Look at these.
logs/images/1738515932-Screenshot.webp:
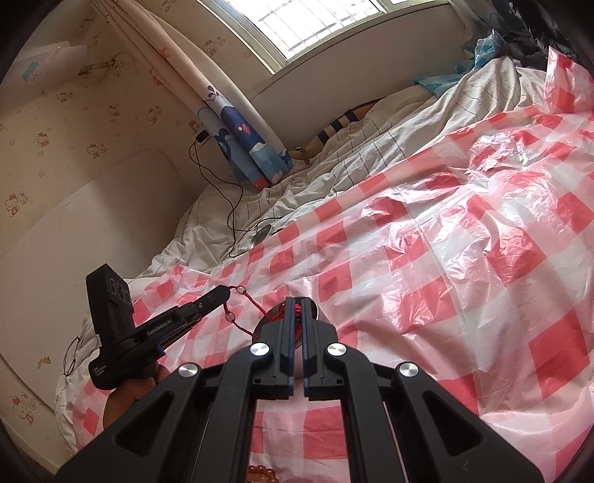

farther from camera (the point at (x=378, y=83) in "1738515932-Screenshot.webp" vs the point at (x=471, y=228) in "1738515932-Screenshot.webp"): the point at (x=378, y=83) in "1738515932-Screenshot.webp"
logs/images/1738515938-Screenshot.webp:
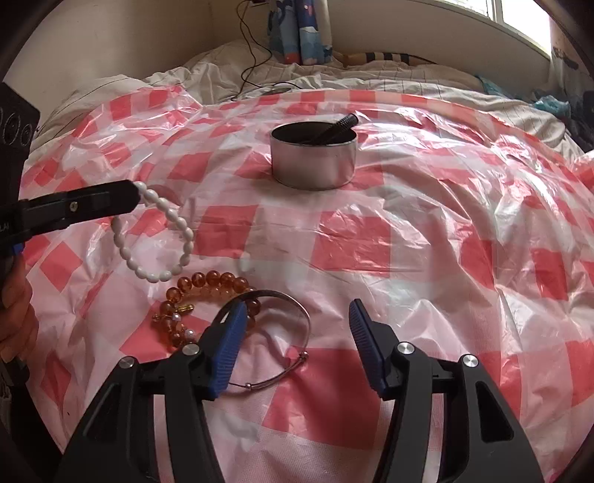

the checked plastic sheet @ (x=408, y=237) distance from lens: 6.3in
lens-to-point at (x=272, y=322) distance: 5.4in
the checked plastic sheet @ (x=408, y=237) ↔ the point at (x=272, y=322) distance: 4.6in
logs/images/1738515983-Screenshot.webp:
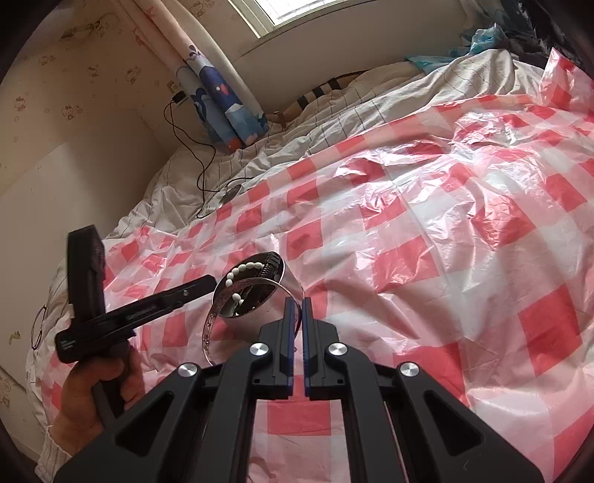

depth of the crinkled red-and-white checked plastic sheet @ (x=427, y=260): 6.8in
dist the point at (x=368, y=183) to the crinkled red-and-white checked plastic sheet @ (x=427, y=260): 7.7in
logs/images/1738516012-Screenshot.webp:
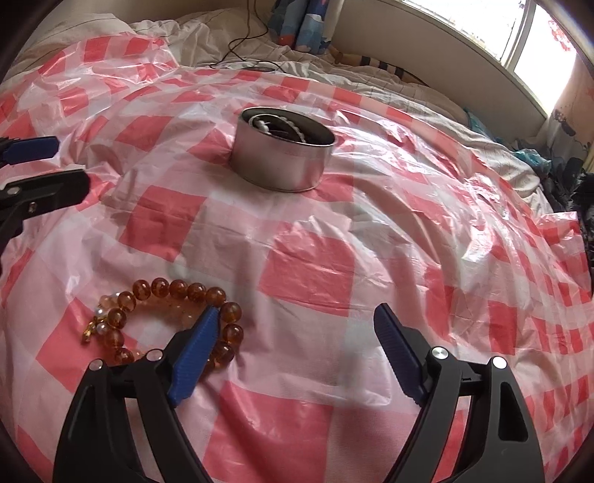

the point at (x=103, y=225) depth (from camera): 5.2in
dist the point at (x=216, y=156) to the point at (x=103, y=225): 4.9in
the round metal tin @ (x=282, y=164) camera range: 7.1in
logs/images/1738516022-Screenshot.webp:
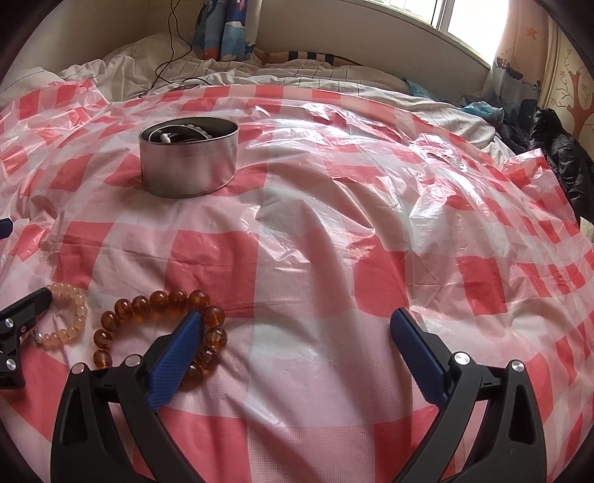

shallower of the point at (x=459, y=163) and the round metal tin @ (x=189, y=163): the round metal tin @ (x=189, y=163)
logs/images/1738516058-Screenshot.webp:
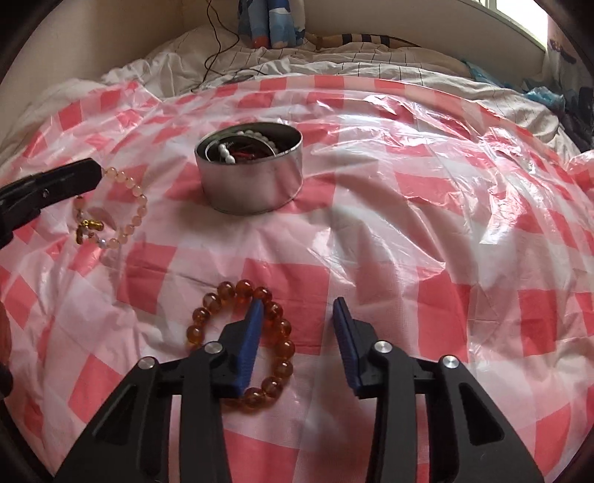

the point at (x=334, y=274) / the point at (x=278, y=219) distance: 2.6in
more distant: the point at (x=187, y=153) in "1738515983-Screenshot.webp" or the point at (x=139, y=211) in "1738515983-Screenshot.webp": the point at (x=187, y=153) in "1738515983-Screenshot.webp"
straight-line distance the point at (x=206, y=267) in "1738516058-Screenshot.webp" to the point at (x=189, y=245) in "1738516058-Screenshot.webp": 1.1in
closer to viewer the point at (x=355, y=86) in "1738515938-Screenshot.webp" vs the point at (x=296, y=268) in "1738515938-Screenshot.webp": the point at (x=296, y=268) in "1738515938-Screenshot.webp"
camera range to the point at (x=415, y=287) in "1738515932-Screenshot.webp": 8.7in
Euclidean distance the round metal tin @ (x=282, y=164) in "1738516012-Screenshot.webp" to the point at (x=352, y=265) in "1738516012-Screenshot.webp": 3.9in
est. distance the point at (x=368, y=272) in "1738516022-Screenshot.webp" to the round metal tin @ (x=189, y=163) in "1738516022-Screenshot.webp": 6.0in
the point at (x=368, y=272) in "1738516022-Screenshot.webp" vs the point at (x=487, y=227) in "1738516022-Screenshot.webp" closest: the point at (x=368, y=272) in "1738516022-Screenshot.webp"
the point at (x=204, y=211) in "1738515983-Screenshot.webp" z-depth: 27.6in
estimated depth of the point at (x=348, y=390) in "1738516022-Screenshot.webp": 3.2in
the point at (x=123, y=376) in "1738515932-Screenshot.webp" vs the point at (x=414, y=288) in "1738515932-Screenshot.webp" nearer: the point at (x=123, y=376) in "1738515932-Screenshot.webp"
